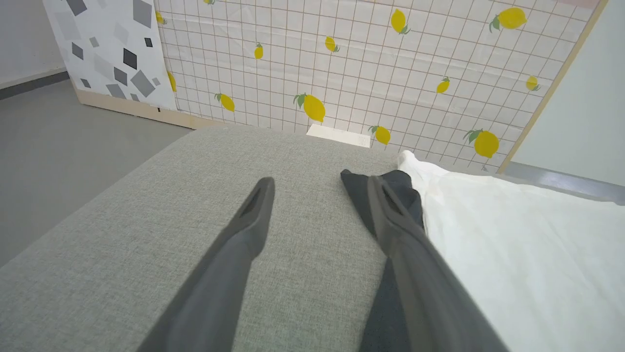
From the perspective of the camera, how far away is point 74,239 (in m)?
0.187

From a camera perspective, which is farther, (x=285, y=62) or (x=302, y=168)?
(x=285, y=62)

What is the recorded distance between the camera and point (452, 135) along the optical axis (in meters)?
0.794

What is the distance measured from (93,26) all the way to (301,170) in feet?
3.696

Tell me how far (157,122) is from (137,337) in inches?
44.82

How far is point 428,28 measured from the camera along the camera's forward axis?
64.9 cm

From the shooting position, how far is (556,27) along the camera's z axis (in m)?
0.578

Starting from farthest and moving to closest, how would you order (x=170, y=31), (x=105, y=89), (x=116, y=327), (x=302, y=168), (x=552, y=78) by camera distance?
(x=105, y=89) > (x=170, y=31) > (x=552, y=78) > (x=302, y=168) > (x=116, y=327)

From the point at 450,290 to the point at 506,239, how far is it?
0.224 m

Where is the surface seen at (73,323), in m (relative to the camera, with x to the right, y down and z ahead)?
(-0.146, 0.097, 0.136)

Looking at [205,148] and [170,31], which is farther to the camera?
[170,31]

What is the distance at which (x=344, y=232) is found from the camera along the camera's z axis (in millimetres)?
208

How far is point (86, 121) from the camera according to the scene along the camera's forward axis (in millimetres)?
1011

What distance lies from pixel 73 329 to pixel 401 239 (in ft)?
0.647

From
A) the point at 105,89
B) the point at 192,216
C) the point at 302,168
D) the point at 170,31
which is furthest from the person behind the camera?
the point at 105,89

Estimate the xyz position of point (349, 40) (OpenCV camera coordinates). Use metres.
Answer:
(0.114, -0.378, 0.710)

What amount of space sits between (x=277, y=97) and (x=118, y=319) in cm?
80.2

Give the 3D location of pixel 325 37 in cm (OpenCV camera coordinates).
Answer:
(4.5, -39.2, 71.9)

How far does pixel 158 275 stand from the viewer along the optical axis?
166 mm

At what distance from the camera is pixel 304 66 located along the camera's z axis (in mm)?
781

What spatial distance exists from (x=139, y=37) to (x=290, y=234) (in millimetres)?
1027

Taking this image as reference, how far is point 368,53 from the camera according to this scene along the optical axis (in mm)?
717

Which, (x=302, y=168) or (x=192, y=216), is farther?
(x=302, y=168)
